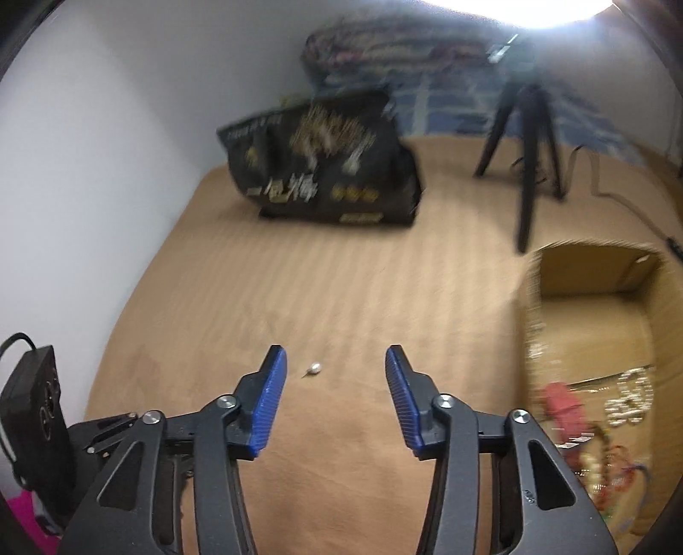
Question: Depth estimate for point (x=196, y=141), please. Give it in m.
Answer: Roughly 0.487m.

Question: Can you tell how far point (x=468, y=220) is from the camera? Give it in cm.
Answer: Close to 23.7cm.

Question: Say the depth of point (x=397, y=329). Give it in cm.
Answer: 19.5cm or so.

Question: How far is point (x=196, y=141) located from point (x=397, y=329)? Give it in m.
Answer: Approximately 0.602m.

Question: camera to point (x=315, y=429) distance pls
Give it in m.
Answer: I'd estimate 0.167m.

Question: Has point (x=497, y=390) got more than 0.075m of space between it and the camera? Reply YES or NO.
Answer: YES.

